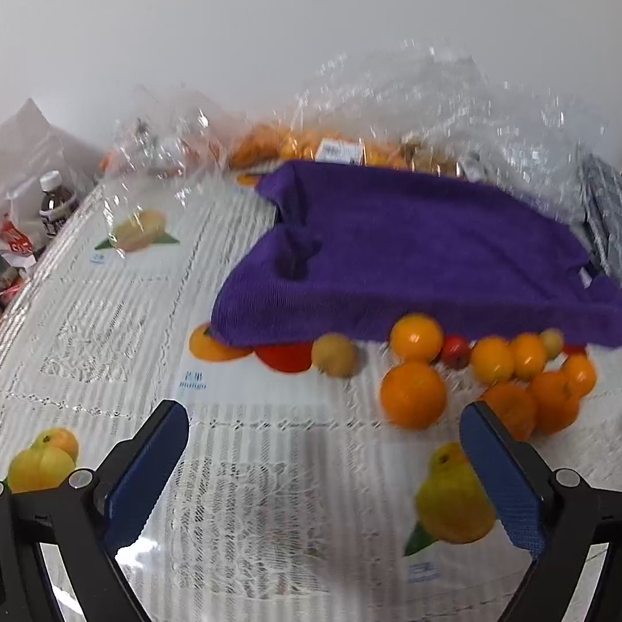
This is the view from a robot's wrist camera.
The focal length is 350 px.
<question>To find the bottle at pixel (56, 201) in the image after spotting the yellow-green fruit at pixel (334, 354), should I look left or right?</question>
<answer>left</answer>
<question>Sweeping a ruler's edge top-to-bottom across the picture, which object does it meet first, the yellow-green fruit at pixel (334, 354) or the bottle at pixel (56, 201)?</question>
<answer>the bottle</answer>
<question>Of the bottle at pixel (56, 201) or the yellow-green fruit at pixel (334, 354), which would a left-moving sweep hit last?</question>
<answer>the bottle</answer>
